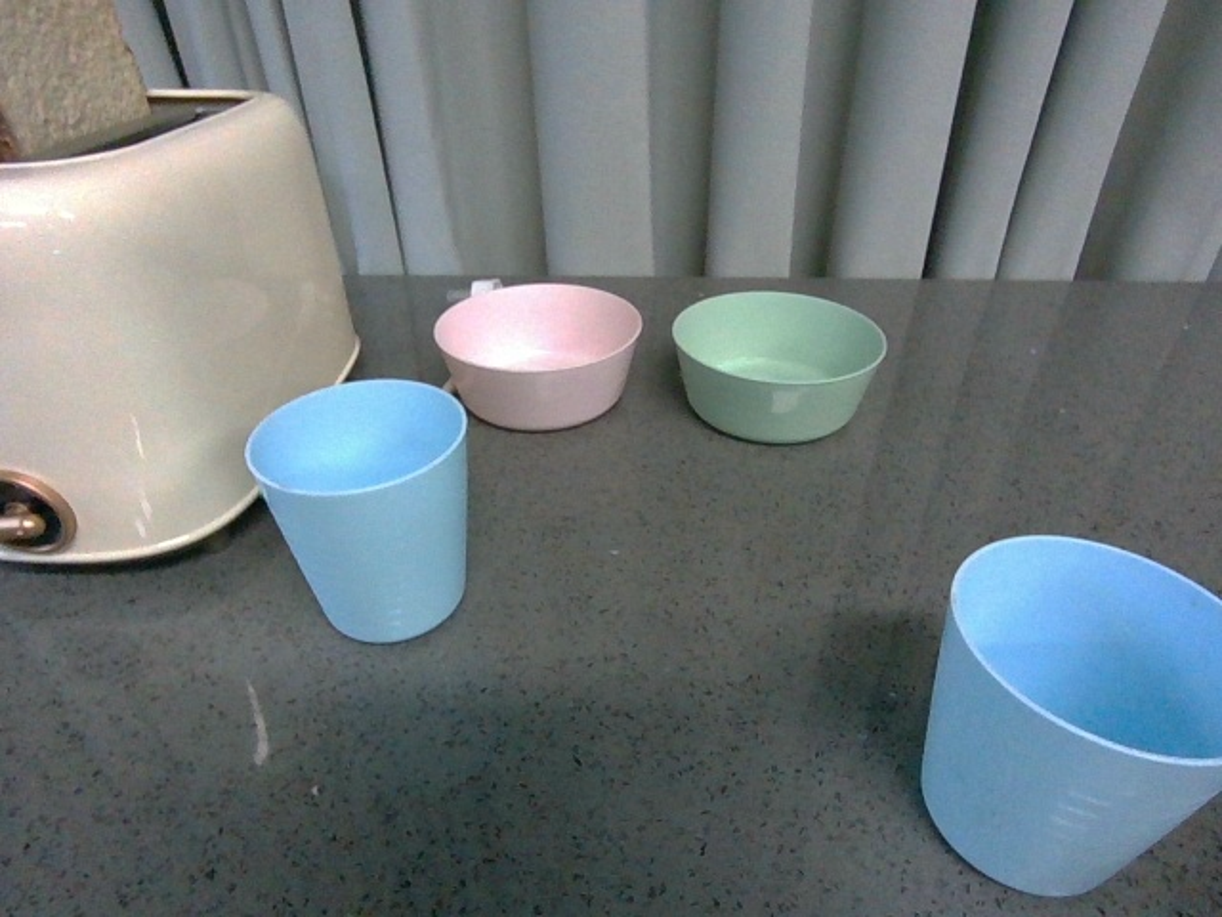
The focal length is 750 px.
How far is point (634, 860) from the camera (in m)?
0.224
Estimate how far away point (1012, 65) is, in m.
0.521
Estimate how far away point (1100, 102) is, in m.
0.562
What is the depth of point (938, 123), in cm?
56.7
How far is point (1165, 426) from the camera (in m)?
0.434
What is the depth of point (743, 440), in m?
0.415
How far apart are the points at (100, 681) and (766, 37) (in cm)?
52.0
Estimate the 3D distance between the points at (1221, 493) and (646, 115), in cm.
43.8
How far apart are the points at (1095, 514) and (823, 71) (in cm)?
36.7
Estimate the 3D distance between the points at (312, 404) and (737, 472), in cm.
21.3
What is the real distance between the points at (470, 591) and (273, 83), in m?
0.445
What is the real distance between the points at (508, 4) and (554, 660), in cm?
48.2
